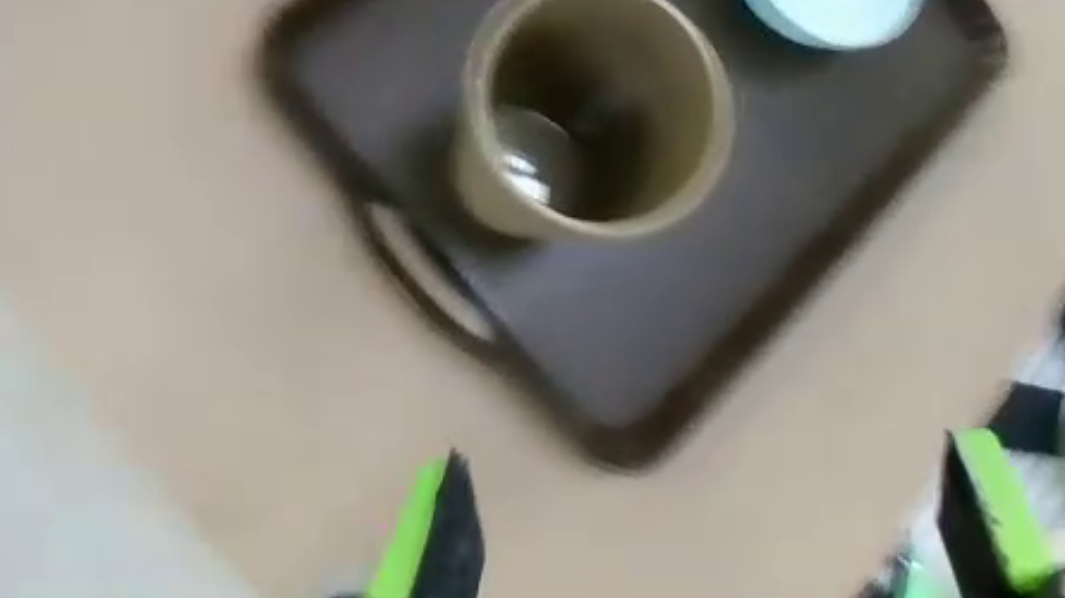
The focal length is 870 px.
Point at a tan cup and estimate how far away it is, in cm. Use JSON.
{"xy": [599, 106], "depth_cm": 40.3}
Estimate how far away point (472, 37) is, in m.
0.437
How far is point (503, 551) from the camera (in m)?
0.403
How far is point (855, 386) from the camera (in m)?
0.492
